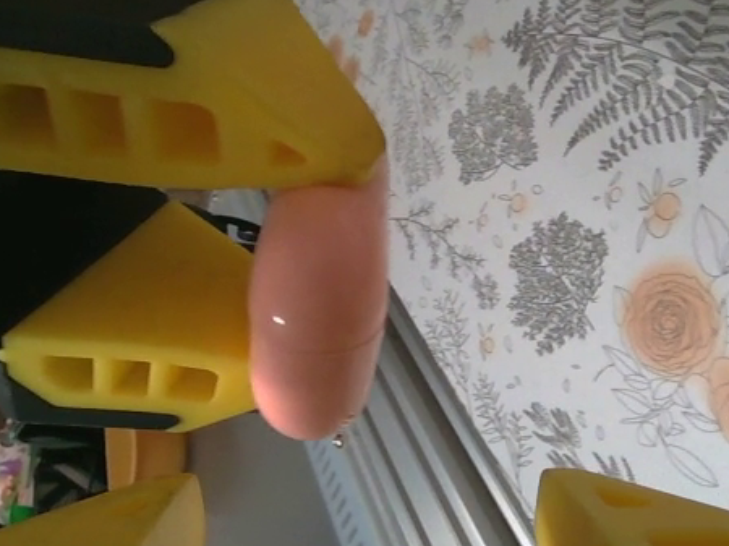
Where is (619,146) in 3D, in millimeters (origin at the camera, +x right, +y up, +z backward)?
(105, 52, -257)

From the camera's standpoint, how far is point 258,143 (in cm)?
9.5

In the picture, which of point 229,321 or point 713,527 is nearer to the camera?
point 713,527

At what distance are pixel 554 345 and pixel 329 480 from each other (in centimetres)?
23.3

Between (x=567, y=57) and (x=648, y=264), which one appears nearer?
(x=648, y=264)

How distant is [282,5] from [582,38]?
0.212 meters

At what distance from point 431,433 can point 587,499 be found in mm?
285

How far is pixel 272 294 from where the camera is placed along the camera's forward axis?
0.308 ft

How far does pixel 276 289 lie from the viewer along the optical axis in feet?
0.306

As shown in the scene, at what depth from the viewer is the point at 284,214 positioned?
0.098 meters

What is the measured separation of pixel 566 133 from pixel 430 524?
218 mm

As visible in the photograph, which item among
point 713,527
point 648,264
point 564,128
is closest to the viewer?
point 713,527

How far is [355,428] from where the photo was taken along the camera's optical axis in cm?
42.9

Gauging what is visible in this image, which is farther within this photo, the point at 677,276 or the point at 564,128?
the point at 564,128

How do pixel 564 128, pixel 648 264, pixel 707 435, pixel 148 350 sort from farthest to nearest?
pixel 564 128, pixel 648 264, pixel 707 435, pixel 148 350

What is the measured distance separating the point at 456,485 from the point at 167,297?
0.808ft

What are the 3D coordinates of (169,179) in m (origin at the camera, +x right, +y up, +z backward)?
(-0.031, 0.015, -0.099)

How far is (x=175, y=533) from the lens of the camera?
0.082 meters

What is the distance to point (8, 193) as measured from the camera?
13.8 centimetres

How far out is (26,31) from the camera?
0.085 m

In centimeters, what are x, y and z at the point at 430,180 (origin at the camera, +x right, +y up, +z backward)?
(3.9, 5.5, -37.4)

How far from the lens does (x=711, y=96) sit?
224 mm

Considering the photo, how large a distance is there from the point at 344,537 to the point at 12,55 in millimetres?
401
